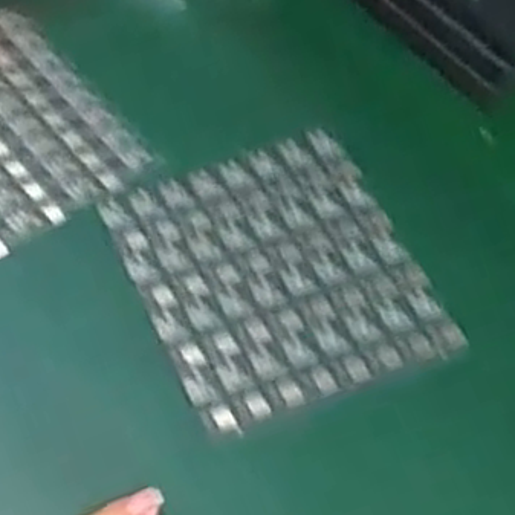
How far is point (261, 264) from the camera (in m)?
0.392
